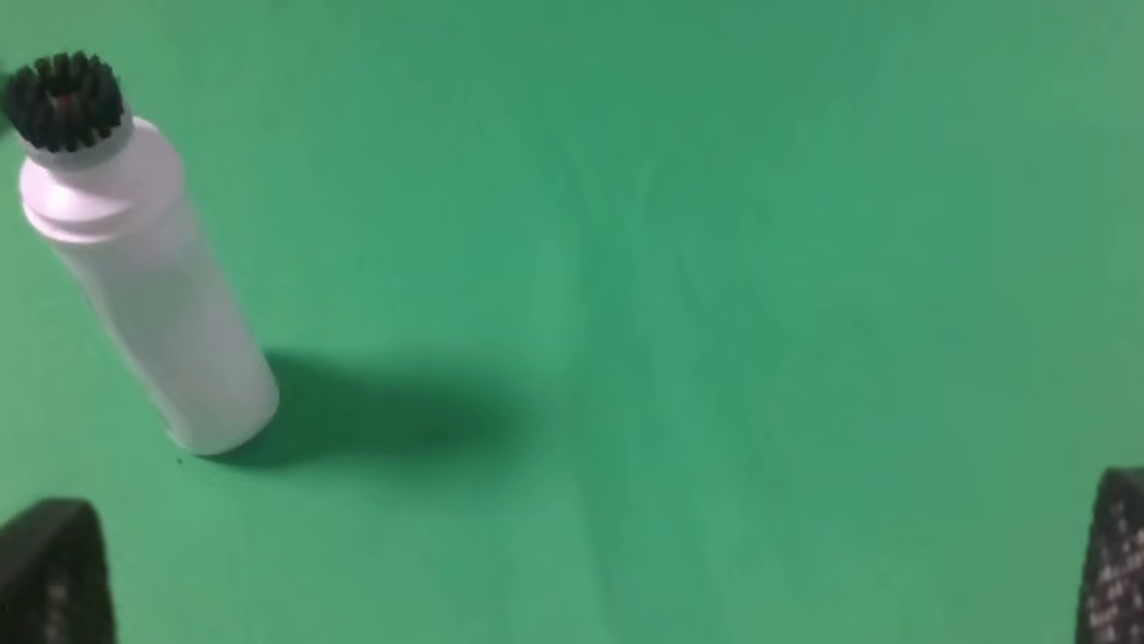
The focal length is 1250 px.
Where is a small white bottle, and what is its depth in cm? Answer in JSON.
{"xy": [98, 182], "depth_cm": 31.0}
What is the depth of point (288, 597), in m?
0.372
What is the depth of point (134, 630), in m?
0.370
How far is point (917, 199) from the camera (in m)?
0.449
